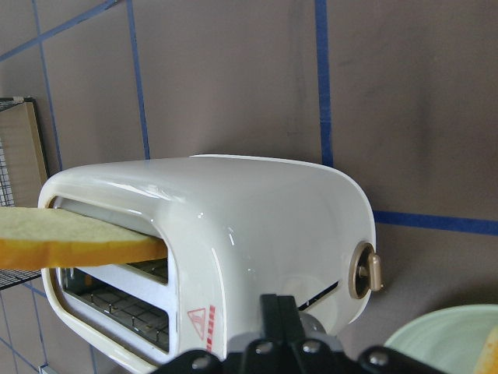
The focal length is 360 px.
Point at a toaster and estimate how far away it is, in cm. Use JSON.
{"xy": [250, 227], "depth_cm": 17.7}
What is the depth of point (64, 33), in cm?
52.0
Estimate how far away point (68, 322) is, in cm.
27.0
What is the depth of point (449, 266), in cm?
25.7
